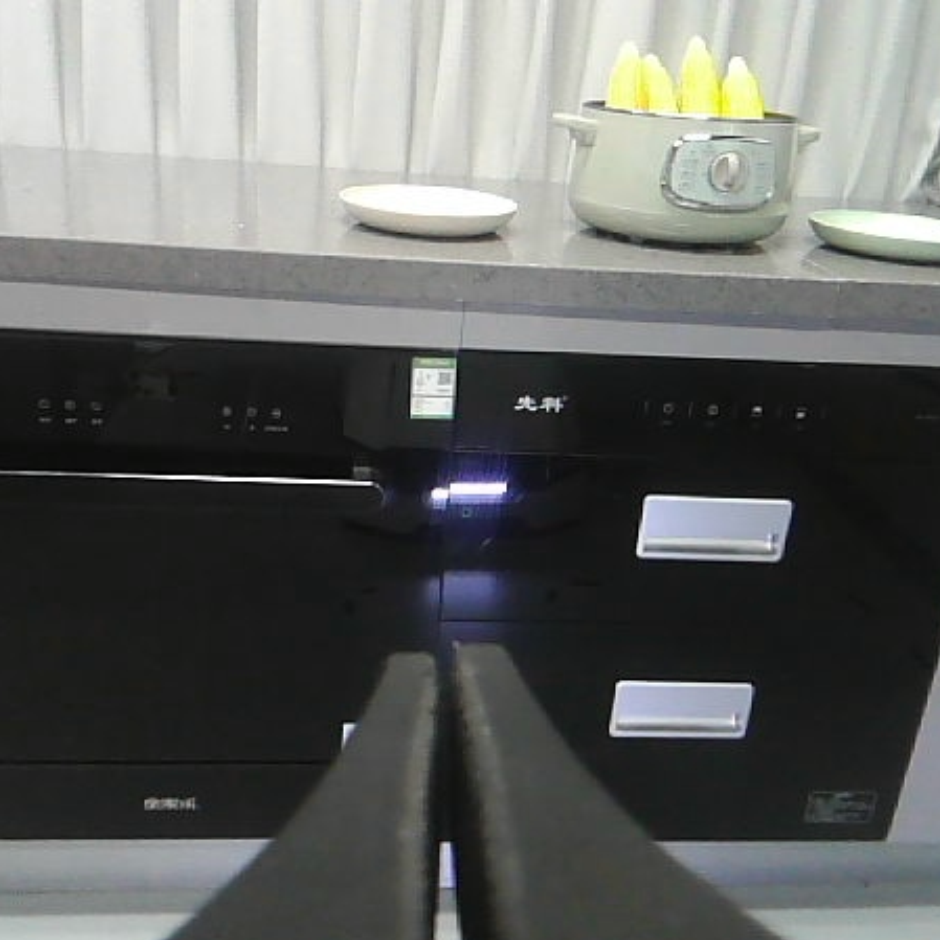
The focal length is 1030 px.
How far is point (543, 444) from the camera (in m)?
1.073
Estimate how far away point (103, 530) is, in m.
1.064
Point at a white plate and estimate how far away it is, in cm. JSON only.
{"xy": [405, 218], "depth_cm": 105.5}
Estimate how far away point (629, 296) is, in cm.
100.6
